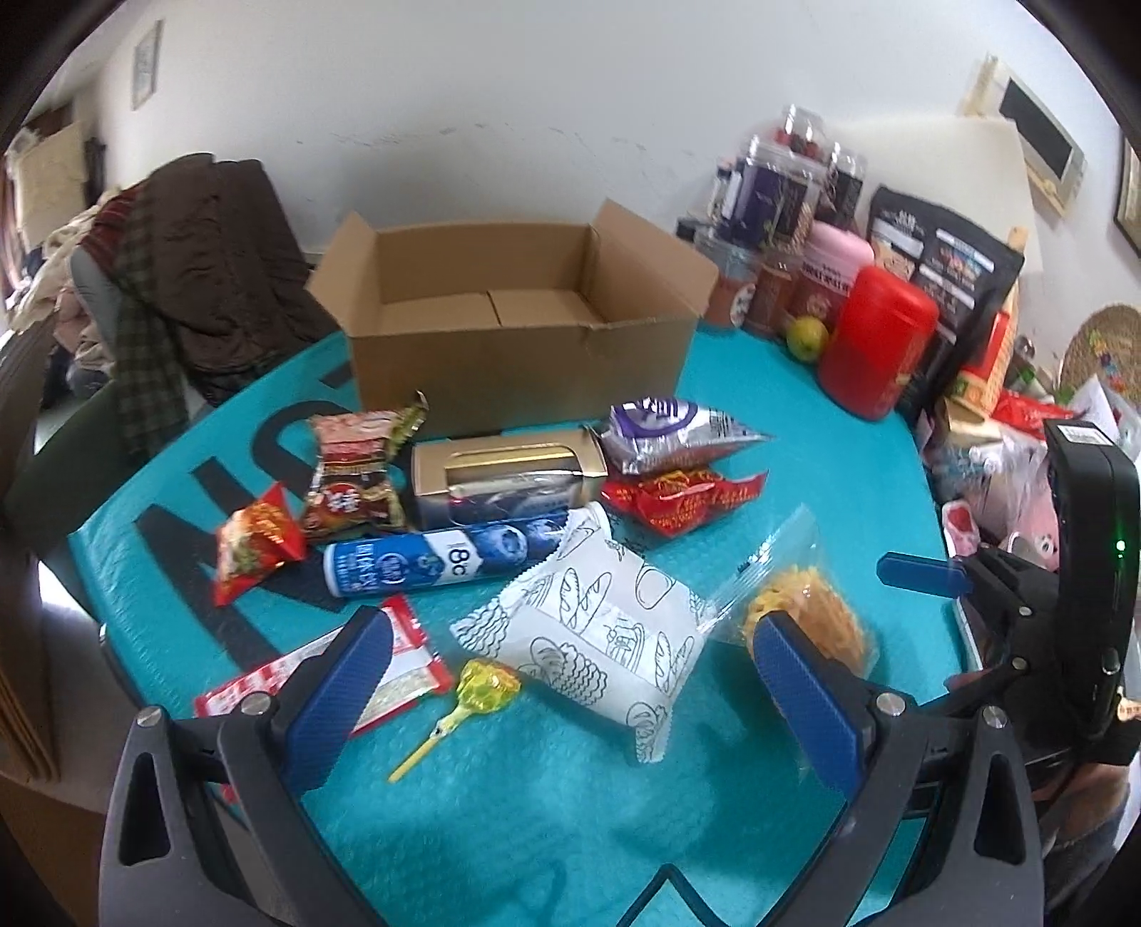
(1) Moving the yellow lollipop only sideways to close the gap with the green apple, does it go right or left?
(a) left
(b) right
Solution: (b)
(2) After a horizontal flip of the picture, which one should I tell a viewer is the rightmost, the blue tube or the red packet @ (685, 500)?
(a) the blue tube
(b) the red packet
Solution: (a)
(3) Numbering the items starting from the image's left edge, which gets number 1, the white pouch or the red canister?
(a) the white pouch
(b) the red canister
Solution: (a)
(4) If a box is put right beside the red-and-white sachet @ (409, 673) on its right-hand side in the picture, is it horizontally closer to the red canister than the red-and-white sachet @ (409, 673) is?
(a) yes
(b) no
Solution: (a)
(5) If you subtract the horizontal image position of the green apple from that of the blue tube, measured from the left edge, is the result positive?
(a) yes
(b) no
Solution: (b)
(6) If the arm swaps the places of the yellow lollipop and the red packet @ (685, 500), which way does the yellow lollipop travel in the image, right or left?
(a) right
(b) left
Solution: (a)
